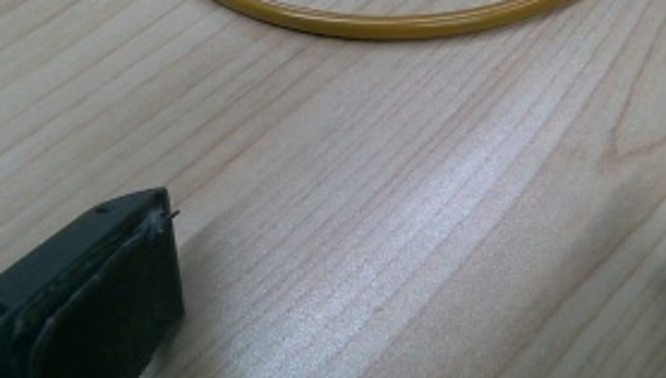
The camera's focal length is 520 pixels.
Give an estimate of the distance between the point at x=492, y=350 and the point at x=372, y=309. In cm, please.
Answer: roughly 2.3cm
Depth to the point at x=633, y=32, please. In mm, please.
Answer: About 118mm from the camera.
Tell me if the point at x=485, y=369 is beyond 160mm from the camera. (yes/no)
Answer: No
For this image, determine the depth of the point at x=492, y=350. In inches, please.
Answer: The depth is 3.6in.
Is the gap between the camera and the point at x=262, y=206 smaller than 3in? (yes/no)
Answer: No
